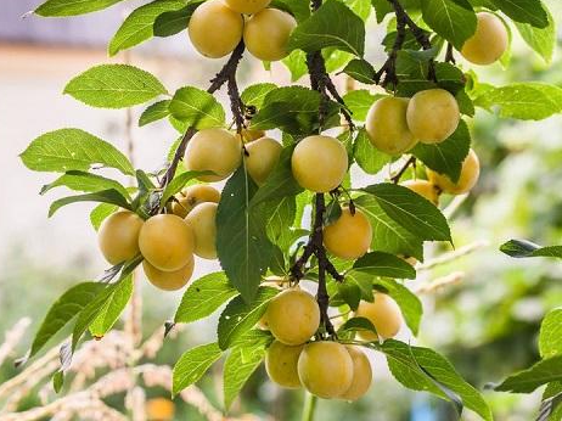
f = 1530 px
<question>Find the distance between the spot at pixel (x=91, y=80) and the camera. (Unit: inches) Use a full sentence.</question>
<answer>From the viewpoint of this photo, the spot at pixel (x=91, y=80) is 30.5 inches away.</answer>
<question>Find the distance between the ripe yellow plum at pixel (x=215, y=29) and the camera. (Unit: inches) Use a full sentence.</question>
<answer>From the viewpoint of this photo, the ripe yellow plum at pixel (x=215, y=29) is 28.5 inches away.</answer>
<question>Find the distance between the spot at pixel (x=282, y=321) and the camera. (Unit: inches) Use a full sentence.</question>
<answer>From the viewpoint of this photo, the spot at pixel (x=282, y=321) is 29.2 inches away.</answer>
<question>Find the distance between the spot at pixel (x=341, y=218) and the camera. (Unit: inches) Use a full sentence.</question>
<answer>From the viewpoint of this photo, the spot at pixel (x=341, y=218) is 29.6 inches away.</answer>
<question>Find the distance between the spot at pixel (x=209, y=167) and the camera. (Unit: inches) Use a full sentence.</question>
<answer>From the viewpoint of this photo, the spot at pixel (x=209, y=167) is 28.1 inches away.</answer>
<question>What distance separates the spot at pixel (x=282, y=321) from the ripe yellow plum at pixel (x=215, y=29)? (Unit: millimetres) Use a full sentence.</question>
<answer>The spot at pixel (x=282, y=321) and the ripe yellow plum at pixel (x=215, y=29) are 145 millimetres apart.</answer>
